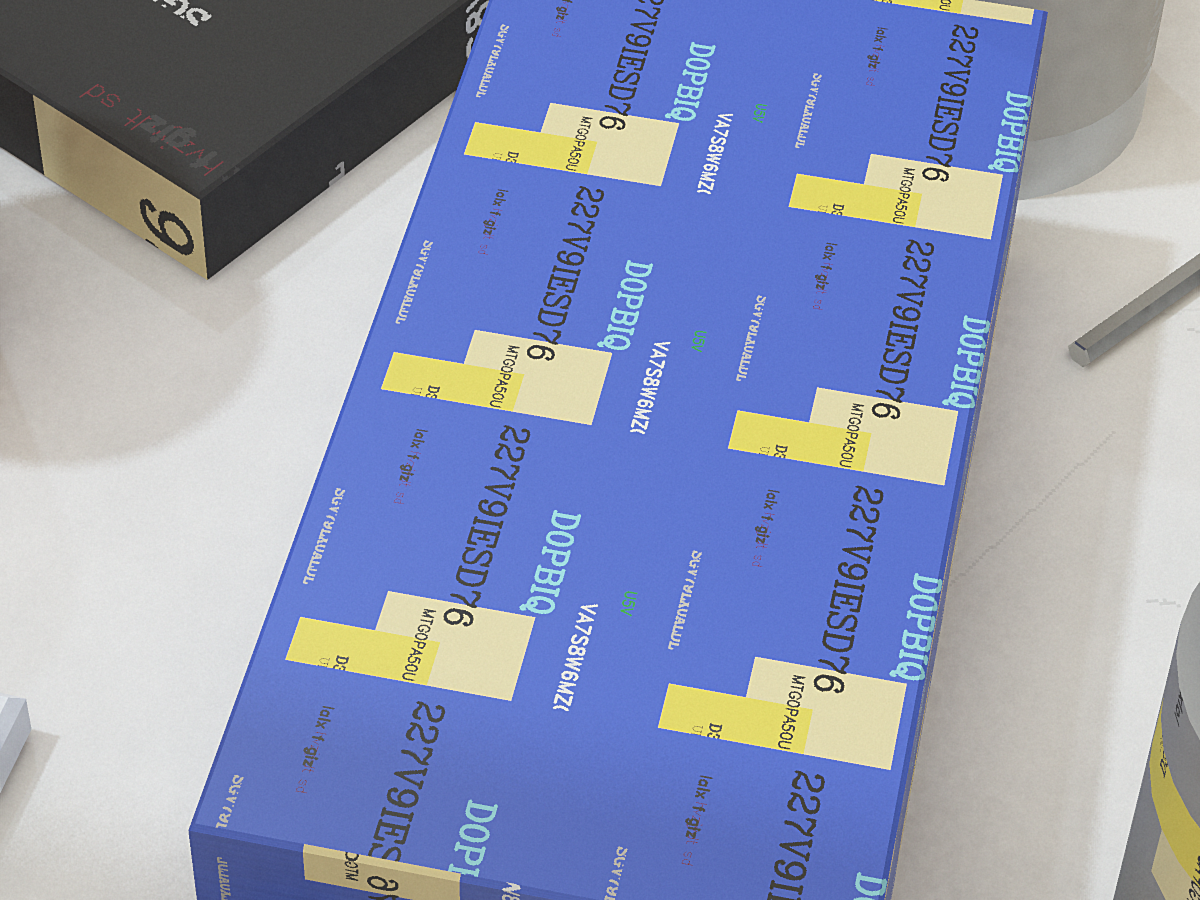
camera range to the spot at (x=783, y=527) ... 48.0cm
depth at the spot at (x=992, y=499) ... 56.3cm
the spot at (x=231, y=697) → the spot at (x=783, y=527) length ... 10.5cm
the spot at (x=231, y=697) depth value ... 53.1cm
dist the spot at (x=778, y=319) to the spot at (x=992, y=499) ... 7.4cm
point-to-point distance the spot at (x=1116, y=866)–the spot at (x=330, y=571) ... 13.5cm
